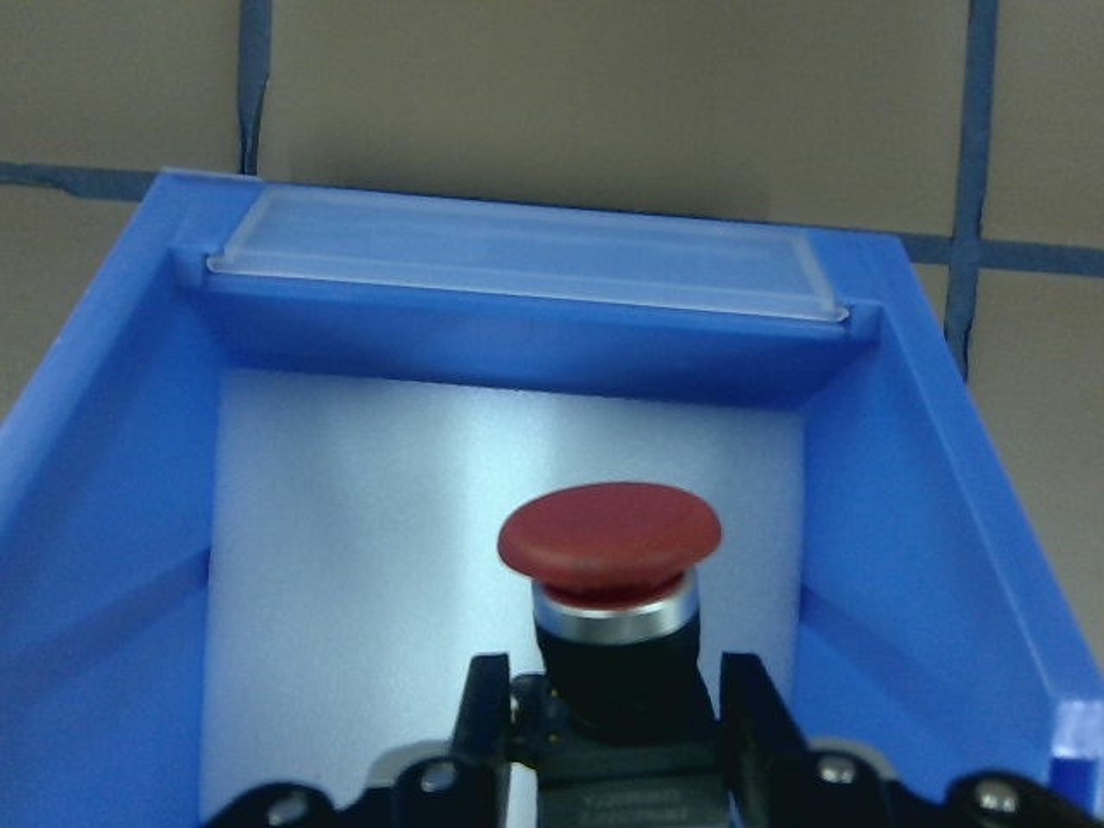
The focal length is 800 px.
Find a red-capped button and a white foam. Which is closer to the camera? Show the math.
Red-capped button: pixel (604, 544), depth ≈ 13.7 cm
White foam: pixel (366, 492), depth ≈ 23.4 cm
Comparison: 13.7 < 23.4
Answer: red-capped button
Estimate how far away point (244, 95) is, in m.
0.26
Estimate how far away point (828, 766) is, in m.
0.11
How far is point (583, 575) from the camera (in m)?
0.13
